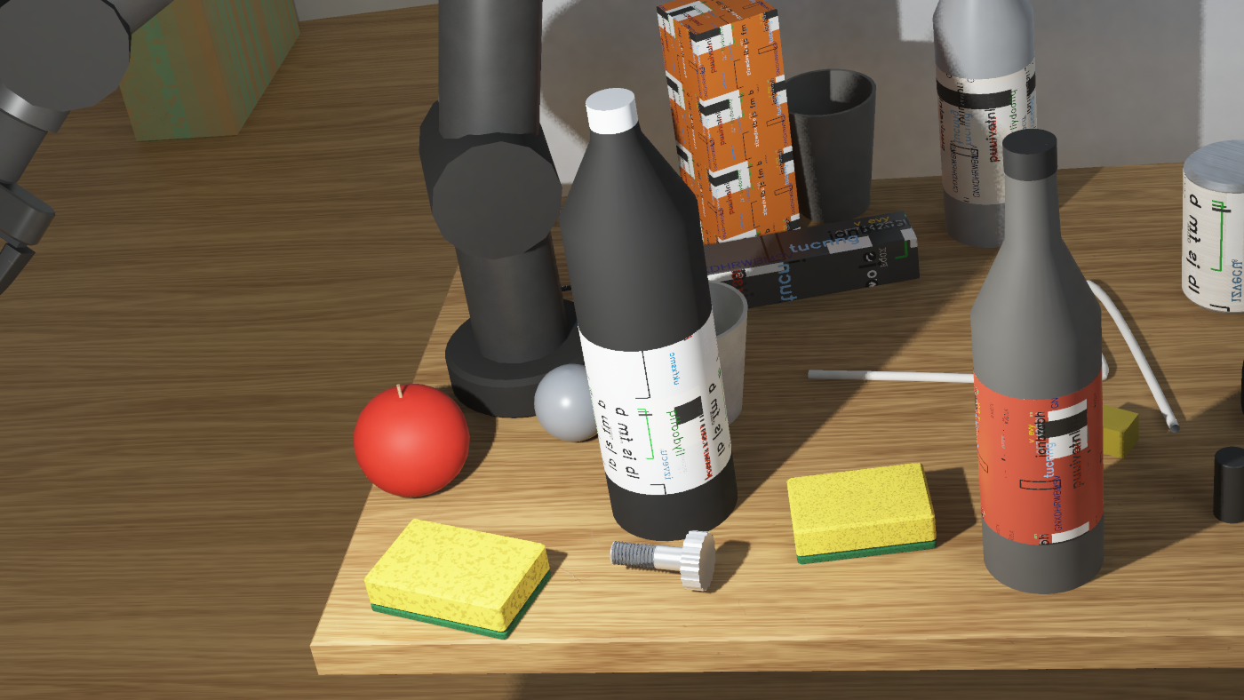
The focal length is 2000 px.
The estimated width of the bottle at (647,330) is 0.09 m.
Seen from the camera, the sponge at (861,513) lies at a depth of 1.30 m.
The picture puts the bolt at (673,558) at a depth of 1.30 m.
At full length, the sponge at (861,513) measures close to 0.09 m.
